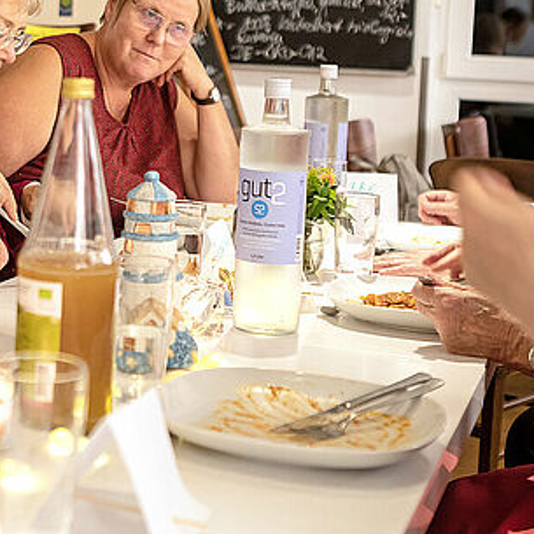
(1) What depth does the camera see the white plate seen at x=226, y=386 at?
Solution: 164.3 centimetres
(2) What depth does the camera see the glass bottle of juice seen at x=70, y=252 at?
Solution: 152.3 centimetres
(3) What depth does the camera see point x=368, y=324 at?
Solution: 203.7 centimetres
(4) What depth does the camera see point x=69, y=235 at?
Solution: 153.0 centimetres
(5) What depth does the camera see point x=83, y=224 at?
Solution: 153.5 centimetres
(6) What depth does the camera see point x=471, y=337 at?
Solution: 189.0 centimetres
